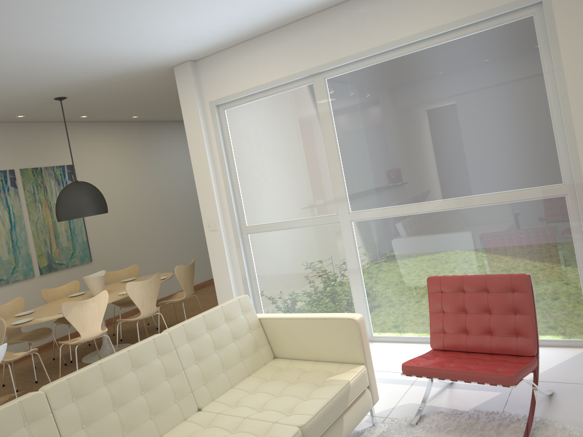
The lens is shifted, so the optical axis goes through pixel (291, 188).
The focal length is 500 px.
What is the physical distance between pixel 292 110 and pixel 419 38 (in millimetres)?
1445

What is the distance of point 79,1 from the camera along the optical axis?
3.56 m

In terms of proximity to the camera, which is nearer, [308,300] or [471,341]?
[471,341]

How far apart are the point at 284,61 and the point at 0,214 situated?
14.6ft

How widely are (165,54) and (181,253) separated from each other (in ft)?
15.8

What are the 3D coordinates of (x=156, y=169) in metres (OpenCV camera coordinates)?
(-2.41, -0.34, 9.02)

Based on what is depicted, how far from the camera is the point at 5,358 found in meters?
5.09

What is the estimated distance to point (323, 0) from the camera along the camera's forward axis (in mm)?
4468

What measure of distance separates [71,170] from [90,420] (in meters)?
5.82

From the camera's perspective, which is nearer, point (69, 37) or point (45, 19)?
point (45, 19)

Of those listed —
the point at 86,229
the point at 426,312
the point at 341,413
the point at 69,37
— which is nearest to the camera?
the point at 341,413

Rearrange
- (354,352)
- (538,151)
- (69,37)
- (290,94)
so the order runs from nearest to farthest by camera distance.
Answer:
1. (354,352)
2. (538,151)
3. (69,37)
4. (290,94)

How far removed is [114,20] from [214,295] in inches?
218

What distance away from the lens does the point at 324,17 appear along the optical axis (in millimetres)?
4707

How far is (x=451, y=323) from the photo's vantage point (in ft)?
11.4

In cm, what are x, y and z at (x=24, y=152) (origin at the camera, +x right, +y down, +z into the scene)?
(-376, -51, 708)

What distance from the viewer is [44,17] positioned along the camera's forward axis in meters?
3.72

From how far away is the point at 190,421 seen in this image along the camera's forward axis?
9.30 feet

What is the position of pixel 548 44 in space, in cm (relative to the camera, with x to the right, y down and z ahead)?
(193, -109, 378)

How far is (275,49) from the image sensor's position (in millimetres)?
5038

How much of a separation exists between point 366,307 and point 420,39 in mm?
2518

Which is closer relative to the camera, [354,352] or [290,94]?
[354,352]

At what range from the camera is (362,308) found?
4.90 meters
